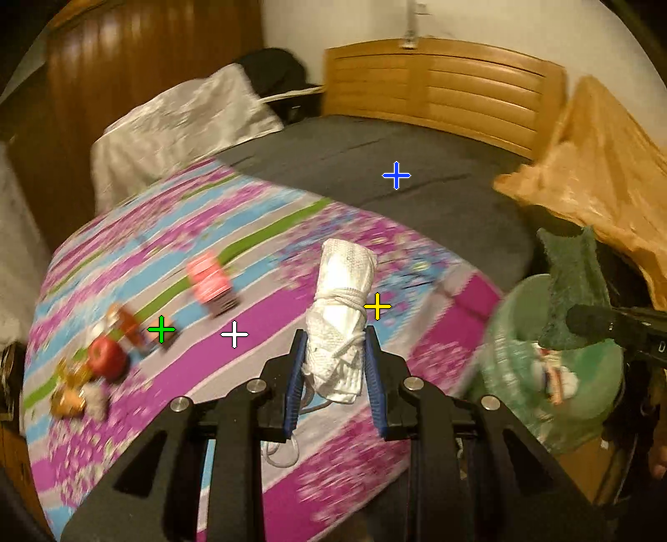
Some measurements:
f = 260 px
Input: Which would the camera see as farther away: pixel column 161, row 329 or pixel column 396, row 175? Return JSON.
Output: {"estimate": "pixel column 396, row 175"}
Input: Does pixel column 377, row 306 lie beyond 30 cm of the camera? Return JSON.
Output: {"estimate": true}
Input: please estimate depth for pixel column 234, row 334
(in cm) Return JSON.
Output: {"estimate_cm": 34.6}
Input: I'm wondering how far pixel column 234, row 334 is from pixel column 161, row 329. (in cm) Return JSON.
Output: {"estimate_cm": 12.1}
